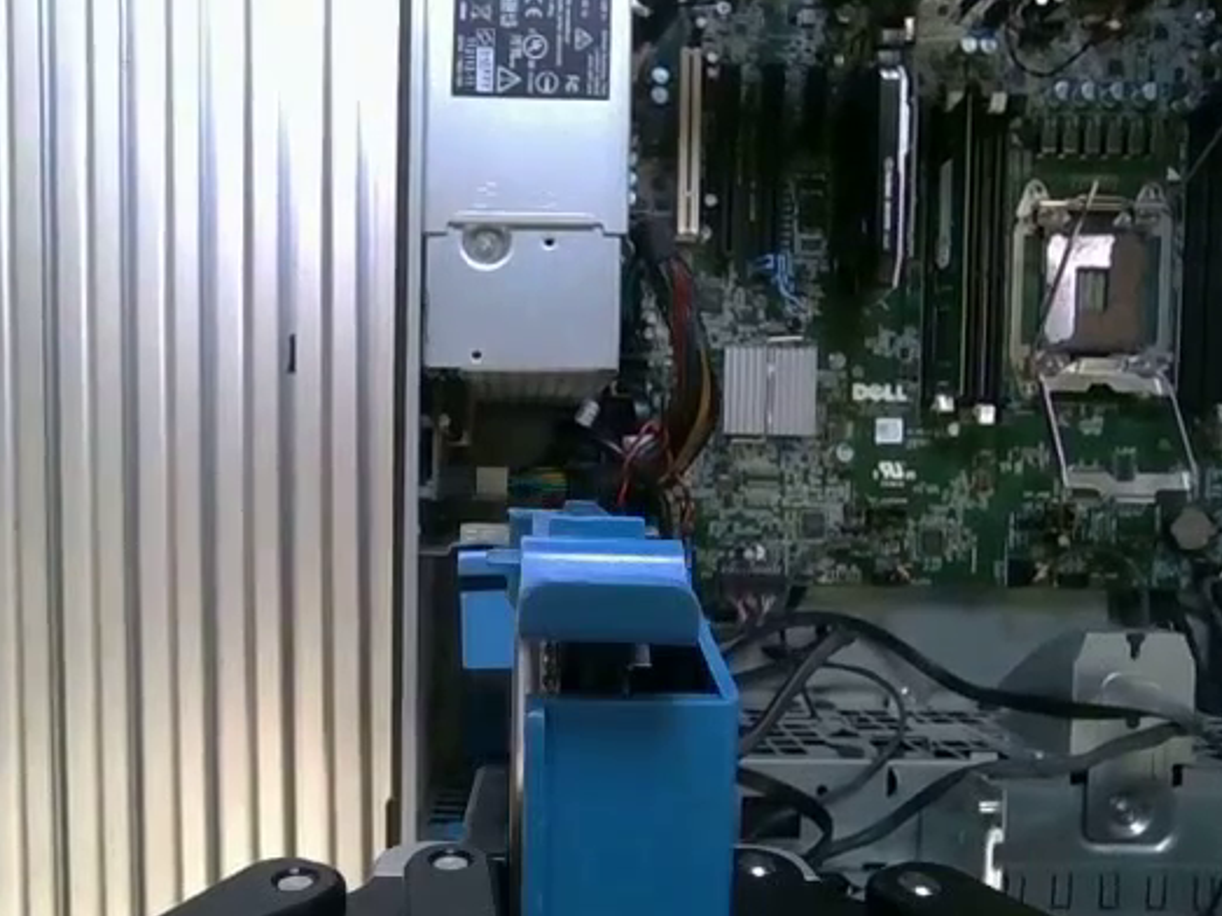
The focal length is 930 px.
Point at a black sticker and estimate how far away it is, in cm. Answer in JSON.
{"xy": [533, 19], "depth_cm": 29.6}
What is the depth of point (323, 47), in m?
0.464
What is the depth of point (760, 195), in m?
0.439
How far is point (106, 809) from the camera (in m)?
0.473
